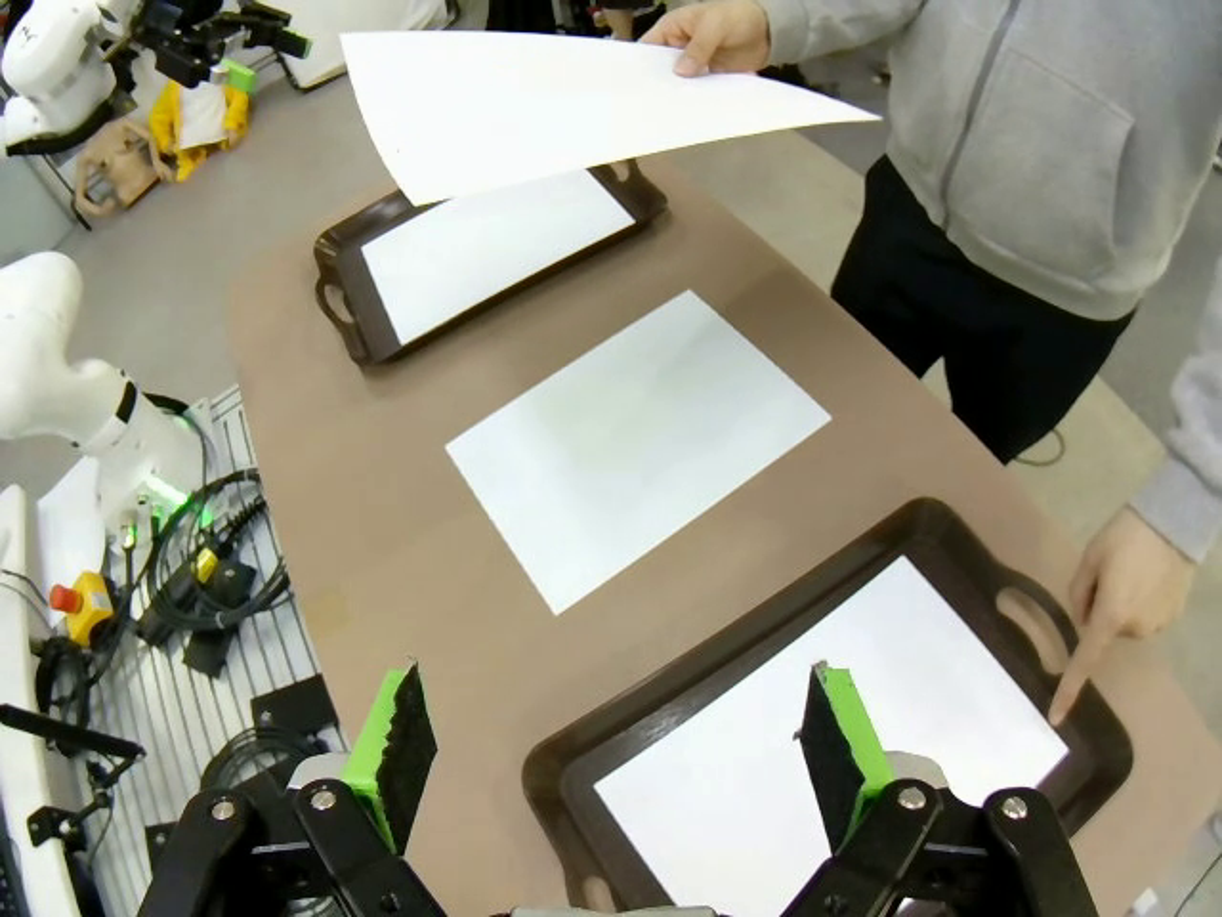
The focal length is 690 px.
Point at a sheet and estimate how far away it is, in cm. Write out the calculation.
Pixel: (646, 430)
Edges: (501, 531), (757, 351)
Size in the image = √((757 - 501)² + (531 - 351)²) = 313 px
Actual size ≈ 29.2 cm
Distance = focal length · actual size / size in the image = 690 · 29.2 / 313 = 64.4 cm
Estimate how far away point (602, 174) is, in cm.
80.7
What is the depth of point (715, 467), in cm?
59.3
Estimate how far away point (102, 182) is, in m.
2.94
